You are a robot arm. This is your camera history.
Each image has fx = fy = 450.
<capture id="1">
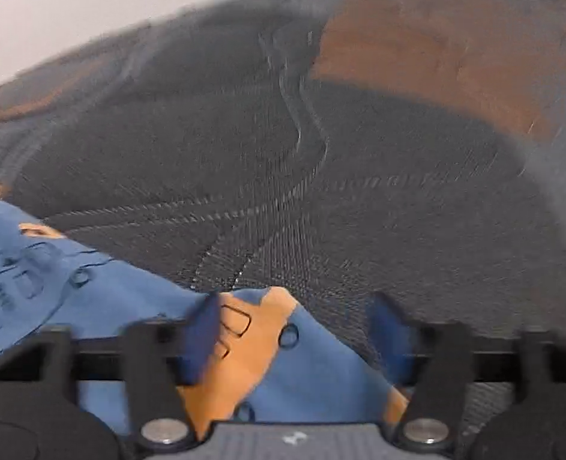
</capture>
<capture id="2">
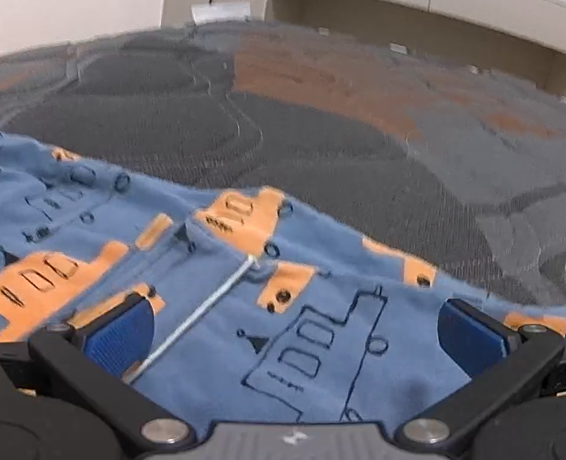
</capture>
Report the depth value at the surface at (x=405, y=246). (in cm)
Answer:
It's roughly 29.9 centimeters from the lens.
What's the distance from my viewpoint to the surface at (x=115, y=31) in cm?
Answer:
I'd say 164.5 centimeters.
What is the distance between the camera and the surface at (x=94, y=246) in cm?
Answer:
Depth: 22.1 centimeters.
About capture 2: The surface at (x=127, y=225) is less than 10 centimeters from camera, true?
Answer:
No.
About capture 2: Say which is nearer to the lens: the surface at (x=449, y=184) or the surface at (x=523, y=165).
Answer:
Pretty sure it's the surface at (x=449, y=184).
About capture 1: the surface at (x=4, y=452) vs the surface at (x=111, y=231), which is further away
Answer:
Probably the surface at (x=111, y=231).
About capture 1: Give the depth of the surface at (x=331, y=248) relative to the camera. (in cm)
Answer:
Estimated at 25.0 centimeters.
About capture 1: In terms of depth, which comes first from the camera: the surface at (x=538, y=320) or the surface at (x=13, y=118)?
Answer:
Should be the surface at (x=538, y=320).
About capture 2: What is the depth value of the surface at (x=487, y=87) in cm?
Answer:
It's about 91.9 centimeters away.
